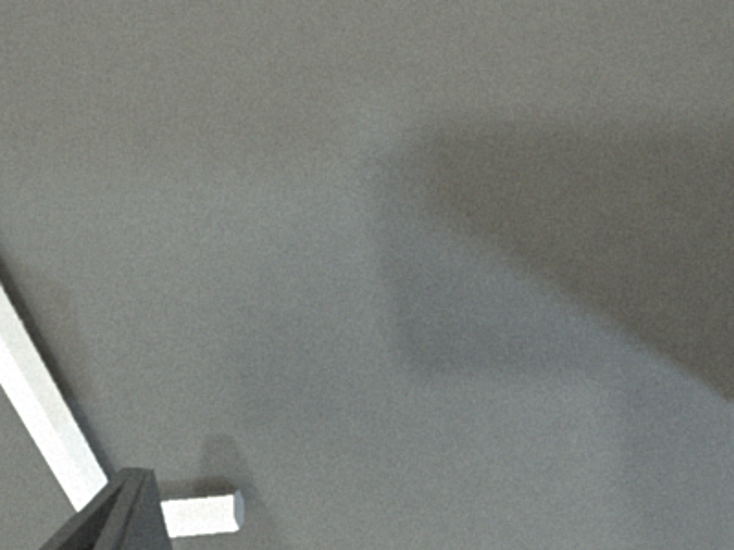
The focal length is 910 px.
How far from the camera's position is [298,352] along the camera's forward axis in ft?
0.358

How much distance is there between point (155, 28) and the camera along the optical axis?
0.087 meters

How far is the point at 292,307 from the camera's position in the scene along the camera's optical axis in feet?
0.345

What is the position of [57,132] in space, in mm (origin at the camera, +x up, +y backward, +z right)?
(14, -94, -30)

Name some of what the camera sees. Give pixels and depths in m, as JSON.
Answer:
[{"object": "hex key", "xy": [26, 363], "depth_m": 0.107}]

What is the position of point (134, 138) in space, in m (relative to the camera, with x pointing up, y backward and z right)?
(0.013, -0.094, -0.023)

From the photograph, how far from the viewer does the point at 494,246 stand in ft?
0.323

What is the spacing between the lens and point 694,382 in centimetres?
10.8

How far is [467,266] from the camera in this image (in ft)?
0.329

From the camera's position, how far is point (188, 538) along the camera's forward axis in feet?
0.429

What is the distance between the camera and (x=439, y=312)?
0.342 feet
